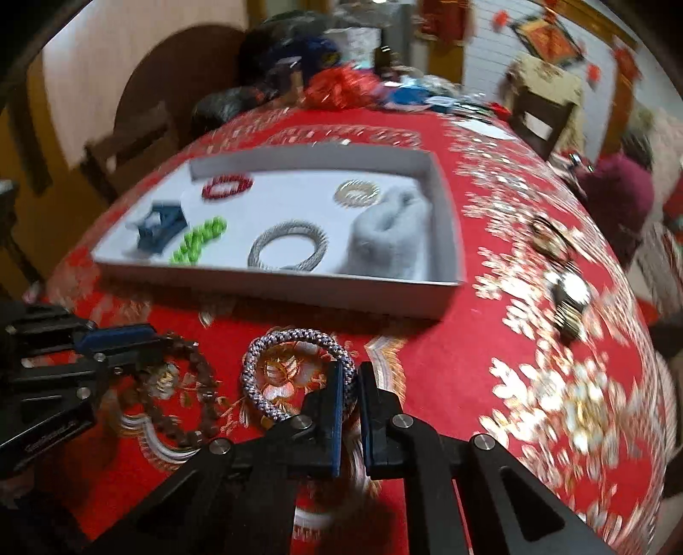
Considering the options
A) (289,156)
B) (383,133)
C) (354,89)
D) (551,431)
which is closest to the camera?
(551,431)

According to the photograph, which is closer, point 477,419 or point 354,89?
point 477,419

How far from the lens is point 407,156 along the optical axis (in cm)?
26.1

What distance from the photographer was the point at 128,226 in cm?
22.8

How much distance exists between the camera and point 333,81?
0.535m

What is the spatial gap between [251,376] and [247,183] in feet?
0.793

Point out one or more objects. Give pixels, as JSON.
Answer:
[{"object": "grey-purple rope bracelet", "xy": [273, 346]}]

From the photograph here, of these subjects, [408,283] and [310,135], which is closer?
[408,283]

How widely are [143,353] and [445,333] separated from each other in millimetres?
184

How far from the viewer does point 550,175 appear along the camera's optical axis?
1.074ft

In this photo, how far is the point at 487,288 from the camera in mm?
170

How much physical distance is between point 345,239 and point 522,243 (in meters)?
0.167

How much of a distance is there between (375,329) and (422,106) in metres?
0.712

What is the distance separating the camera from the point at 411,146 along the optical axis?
0.354m

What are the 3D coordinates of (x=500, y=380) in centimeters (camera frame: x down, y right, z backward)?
(4.5, 9.2, -12.8)

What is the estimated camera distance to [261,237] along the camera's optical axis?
0.656 ft

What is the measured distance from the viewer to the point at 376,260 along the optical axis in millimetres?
133

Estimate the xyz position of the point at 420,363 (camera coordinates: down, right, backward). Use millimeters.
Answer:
(33, 44, -140)
